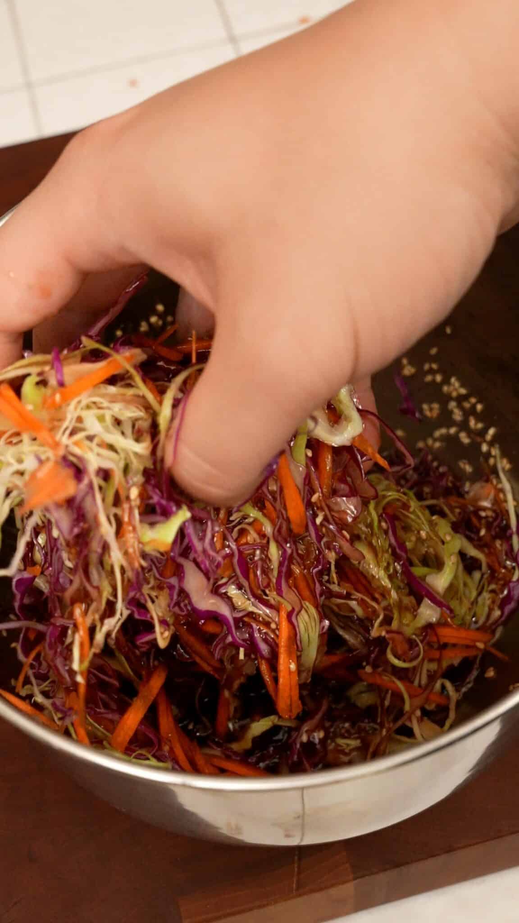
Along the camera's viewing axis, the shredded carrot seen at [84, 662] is 35.2 centimeters out.
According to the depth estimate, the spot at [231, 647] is 39.0 centimeters from the camera.
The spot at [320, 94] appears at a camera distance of 27.2 centimeters.
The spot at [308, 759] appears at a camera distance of 39.0 centimeters.
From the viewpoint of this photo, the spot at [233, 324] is 28.8 centimeters away.
